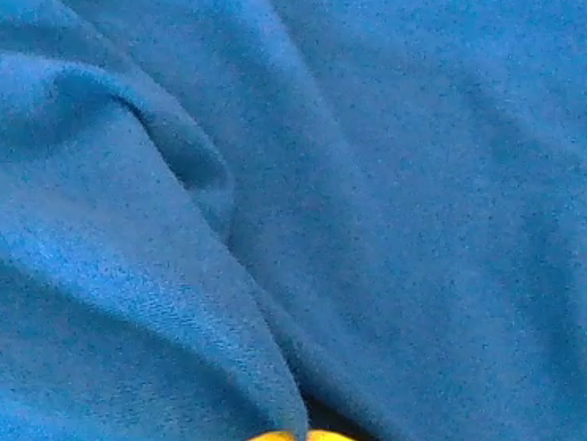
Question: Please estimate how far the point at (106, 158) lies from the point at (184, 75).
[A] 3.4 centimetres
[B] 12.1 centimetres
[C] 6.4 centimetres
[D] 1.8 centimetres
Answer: [C] 6.4 centimetres

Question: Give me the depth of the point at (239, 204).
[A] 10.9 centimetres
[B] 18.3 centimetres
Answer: [B] 18.3 centimetres

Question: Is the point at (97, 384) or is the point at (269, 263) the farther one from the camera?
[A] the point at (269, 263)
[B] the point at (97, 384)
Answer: [A] the point at (269, 263)

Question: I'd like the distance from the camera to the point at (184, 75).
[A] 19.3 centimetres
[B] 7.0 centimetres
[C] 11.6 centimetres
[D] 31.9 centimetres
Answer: [A] 19.3 centimetres

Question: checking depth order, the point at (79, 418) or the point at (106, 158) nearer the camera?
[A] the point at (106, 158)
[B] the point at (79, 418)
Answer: [B] the point at (79, 418)

